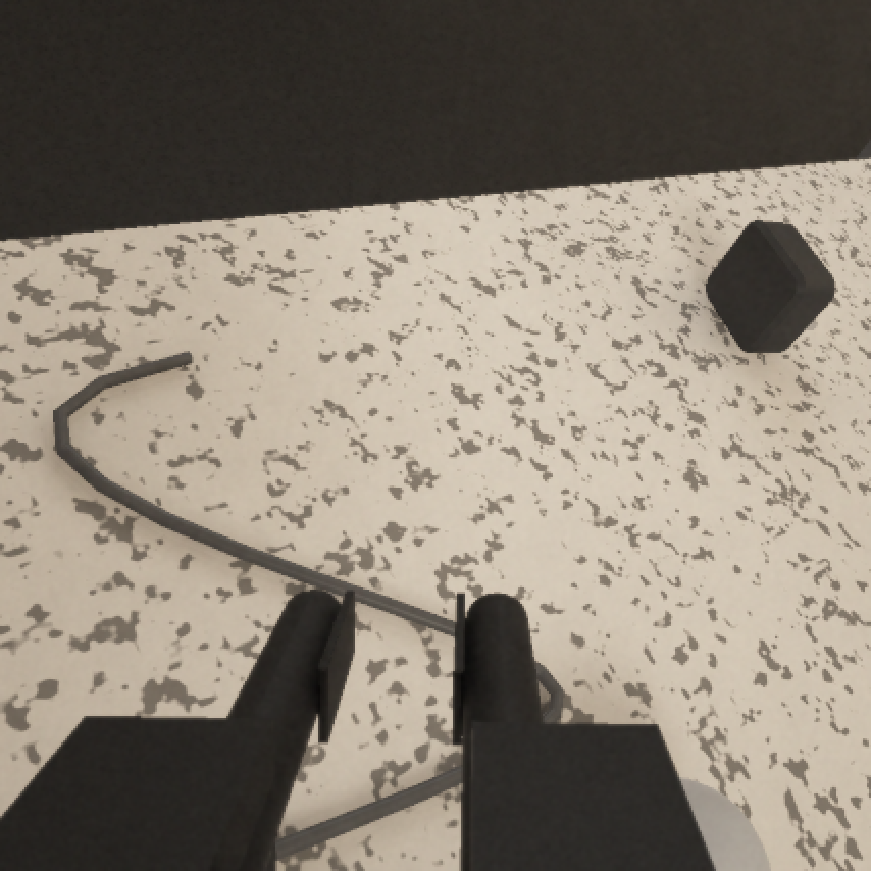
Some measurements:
<question>If the gripper were to line up with the charger @ (770, 286), would it shift left or right?</question>
<answer>In this image, the charger @ (770, 286) sits on the gripper's right.</answer>
<question>Check whether the end effector's approach axis comes within 2 inches of the spot at (327, 798).</question>
<answer>no</answer>
<question>How far the fingers are from the spot at (127, 498)?</question>
<answer>The gap between the jaw tips and the spot at (127, 498) is about 4.2 inches.</answer>
<question>How far in front of the end effector tip, along its axis, is the spot at (327, 798)?</question>
<answer>Along the gripper's pointing direction, the spot at (327, 798) lies ahead of the fingertips by 1.5 inches.</answer>
<question>Is the charger @ (770, 286) still farther away than 21 inches along the line the tool tip is pointing?</question>
<answer>no</answer>
